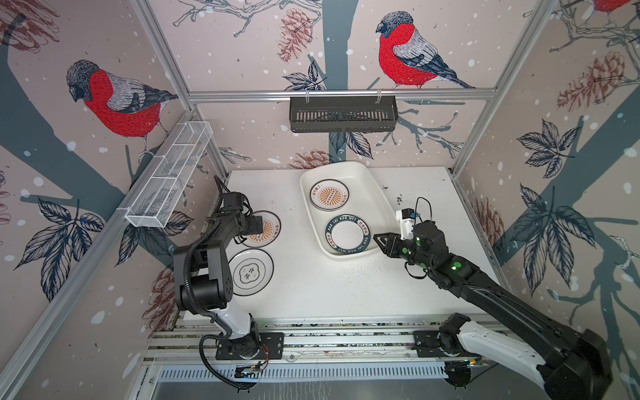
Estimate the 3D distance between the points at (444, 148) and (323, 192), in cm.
62.7
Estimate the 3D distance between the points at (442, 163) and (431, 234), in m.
0.78
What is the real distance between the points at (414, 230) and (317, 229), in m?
0.48
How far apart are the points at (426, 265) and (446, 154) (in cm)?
77.6
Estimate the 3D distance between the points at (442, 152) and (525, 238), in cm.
52.3
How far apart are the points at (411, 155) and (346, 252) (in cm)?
61.6
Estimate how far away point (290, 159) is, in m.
1.23
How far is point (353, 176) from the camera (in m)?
1.18
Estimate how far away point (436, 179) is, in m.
1.19
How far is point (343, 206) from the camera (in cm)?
106.3
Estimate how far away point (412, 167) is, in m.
1.26
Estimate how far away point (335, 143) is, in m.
1.16
